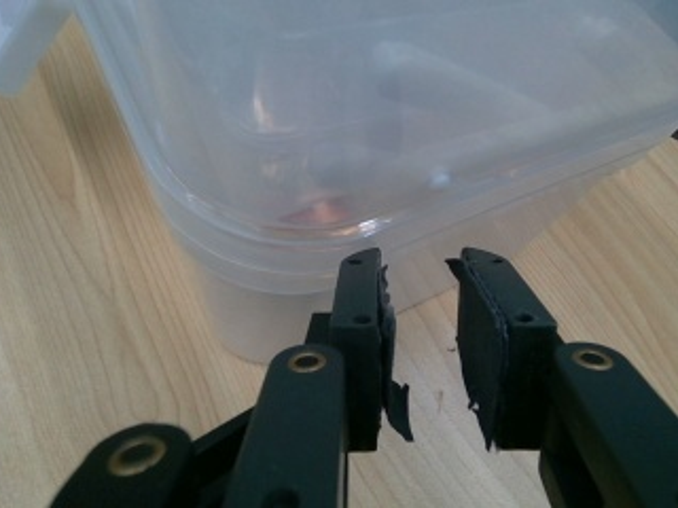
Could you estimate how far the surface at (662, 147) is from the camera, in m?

0.310

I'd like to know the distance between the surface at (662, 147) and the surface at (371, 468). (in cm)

30.2

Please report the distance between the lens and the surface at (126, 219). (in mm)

214

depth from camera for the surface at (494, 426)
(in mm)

77

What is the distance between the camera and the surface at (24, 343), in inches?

7.2

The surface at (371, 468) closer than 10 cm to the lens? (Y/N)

N

